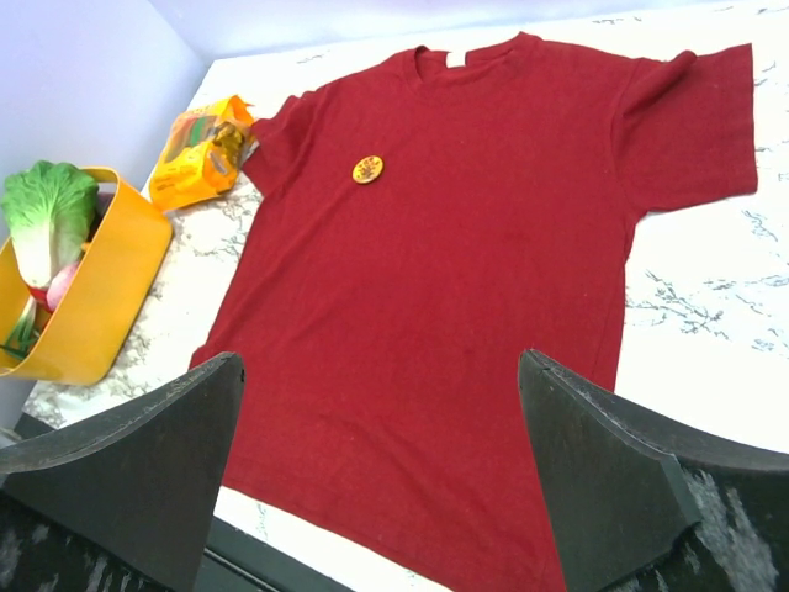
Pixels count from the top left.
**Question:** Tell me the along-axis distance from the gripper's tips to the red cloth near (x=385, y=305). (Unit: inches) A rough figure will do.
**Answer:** 11

